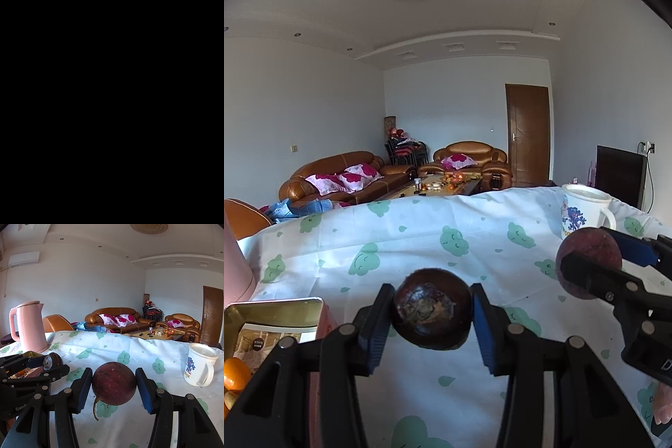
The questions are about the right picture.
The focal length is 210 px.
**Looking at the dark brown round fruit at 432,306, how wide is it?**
0.041 m.

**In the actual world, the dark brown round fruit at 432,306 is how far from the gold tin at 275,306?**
0.188 m.

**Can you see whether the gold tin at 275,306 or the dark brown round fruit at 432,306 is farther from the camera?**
The gold tin.

